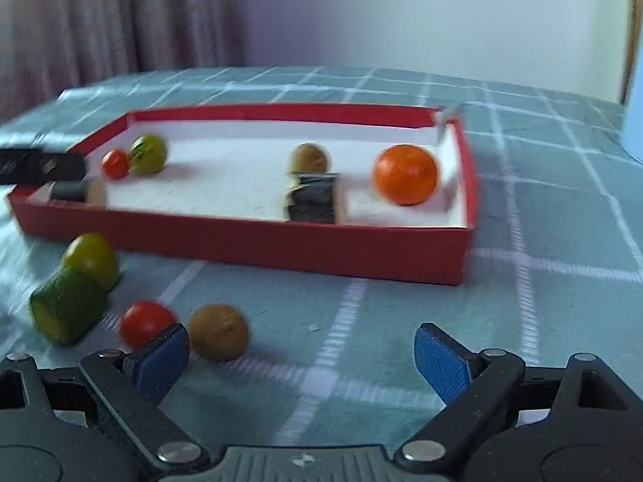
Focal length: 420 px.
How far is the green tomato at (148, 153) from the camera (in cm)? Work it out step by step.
Real span ~ 3.4 cm
Opposite edges: (148, 134), (148, 175)
Span in pixels = 175 - 134 = 41 px
Distance = focal length * real span / span in pixels = 420 * 3.4 / 41 = 34.8 cm
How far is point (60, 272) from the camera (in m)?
0.19
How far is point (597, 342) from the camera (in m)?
0.16
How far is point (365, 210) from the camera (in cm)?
27.4
